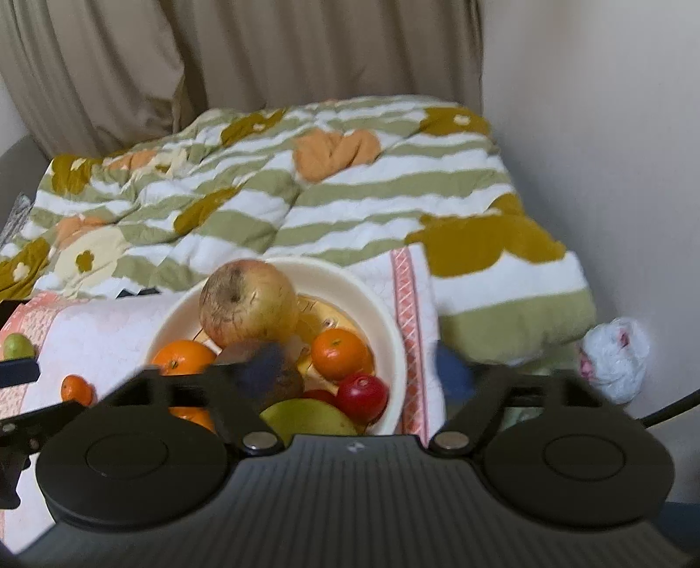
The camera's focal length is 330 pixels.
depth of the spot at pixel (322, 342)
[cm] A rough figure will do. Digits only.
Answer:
21
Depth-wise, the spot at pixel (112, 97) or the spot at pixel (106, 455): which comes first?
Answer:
spot at pixel (106, 455)
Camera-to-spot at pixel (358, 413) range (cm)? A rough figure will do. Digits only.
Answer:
17
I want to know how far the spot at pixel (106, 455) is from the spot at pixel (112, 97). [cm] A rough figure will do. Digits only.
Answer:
154
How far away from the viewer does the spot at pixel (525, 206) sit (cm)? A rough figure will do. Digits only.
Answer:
88
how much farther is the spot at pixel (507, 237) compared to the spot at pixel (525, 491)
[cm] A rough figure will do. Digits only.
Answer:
36
